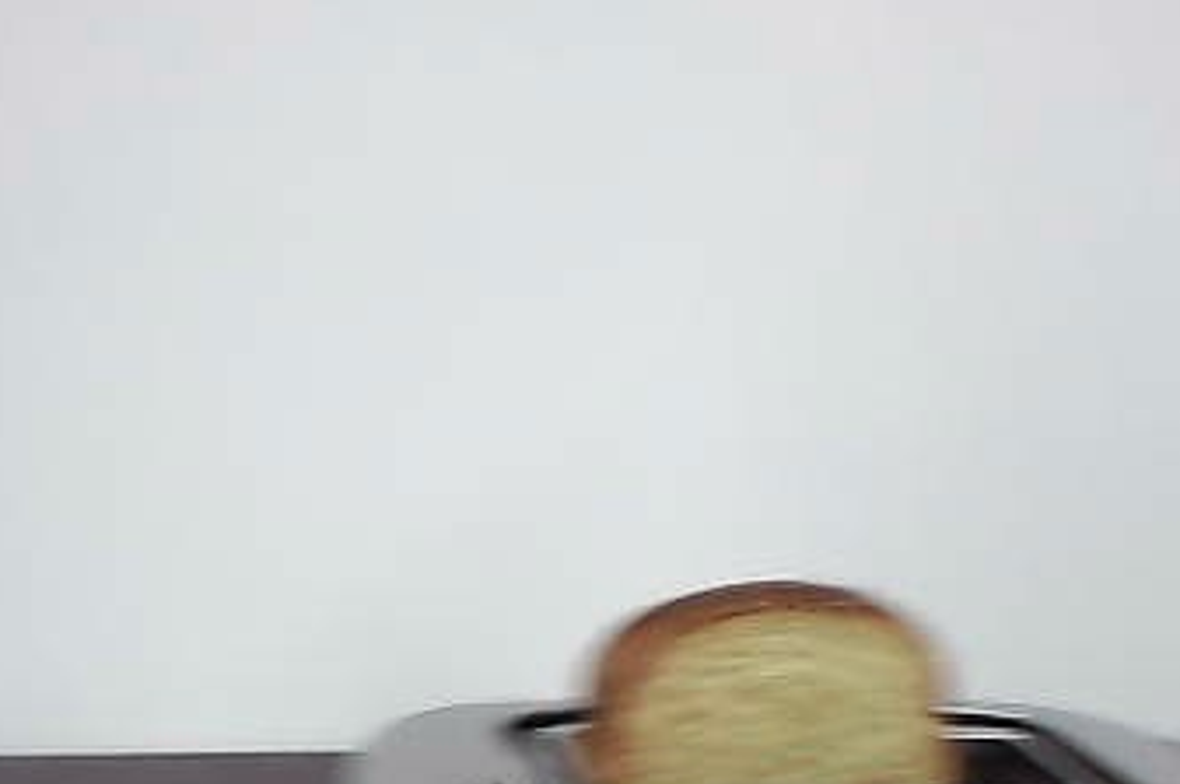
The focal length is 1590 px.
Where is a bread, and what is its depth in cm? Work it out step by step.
Location: (772, 694)
Endpoints: (598, 704), (941, 691)
Size in pixels = sqrt((941 - 598)^2 + (704 - 691)^2) = 343 px
Physical size: about 9.5 cm
Distance from the camera = focal length * physical size / size in pixels = 1590 * 9.5 / 343 = 44.0 cm
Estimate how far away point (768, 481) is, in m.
0.853
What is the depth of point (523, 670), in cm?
85.1
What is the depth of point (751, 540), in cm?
86.2
